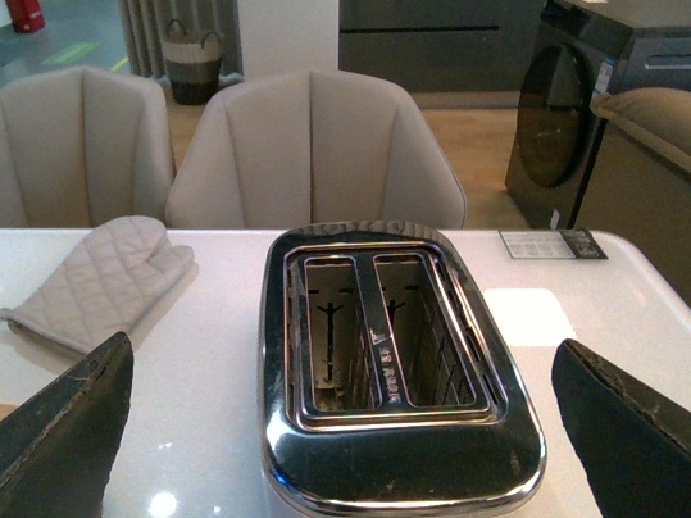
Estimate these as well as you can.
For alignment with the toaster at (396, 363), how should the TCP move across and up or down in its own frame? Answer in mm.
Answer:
Right: 50 millimeters; down: 149 millimeters
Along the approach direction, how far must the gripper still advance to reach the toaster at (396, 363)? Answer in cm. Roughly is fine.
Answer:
15 centimeters
